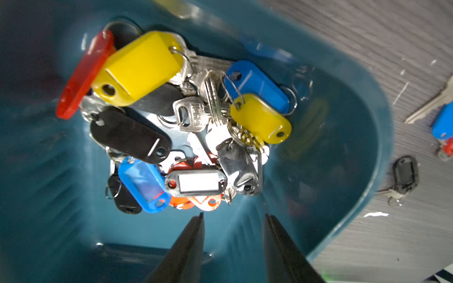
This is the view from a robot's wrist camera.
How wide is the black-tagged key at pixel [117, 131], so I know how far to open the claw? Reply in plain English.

The width of the black-tagged key at pixel [117, 131] is 0.021 m.

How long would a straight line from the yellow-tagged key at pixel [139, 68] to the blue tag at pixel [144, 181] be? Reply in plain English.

A string stretched from the yellow-tagged key at pixel [139, 68] to the blue tag at pixel [144, 181] would measure 0.076 m.

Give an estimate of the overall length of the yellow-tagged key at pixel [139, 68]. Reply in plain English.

The longest side of the yellow-tagged key at pixel [139, 68] is approximately 0.049 m.

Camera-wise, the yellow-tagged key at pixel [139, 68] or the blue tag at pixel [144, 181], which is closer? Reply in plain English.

The yellow-tagged key at pixel [139, 68] and the blue tag at pixel [144, 181] differ in depth, and the closer of them is the yellow-tagged key.

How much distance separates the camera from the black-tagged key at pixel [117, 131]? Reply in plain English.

In camera coordinates, the black-tagged key at pixel [117, 131] has a depth of 0.098 m.

